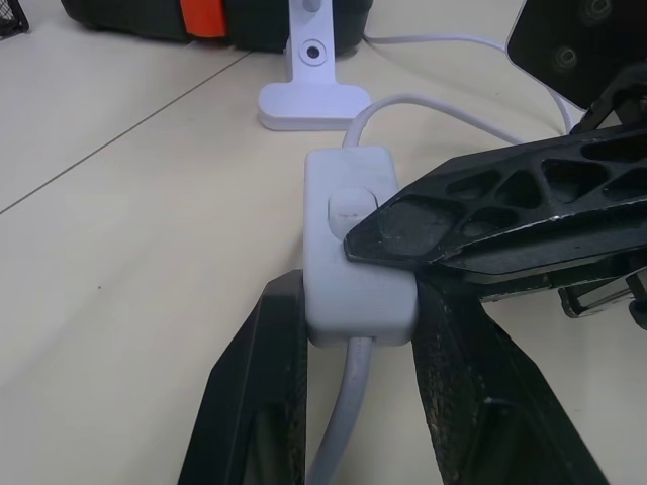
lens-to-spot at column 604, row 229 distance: 7.3 centimeters
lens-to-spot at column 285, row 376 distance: 6.2 centimeters
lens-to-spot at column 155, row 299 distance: 17.3 centimeters
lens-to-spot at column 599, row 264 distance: 8.5 centimeters
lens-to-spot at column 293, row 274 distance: 8.9 centimeters
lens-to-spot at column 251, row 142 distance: 24.7 centimeters
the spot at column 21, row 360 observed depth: 15.3 centimeters
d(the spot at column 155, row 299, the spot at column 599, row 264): 16.0 centimeters
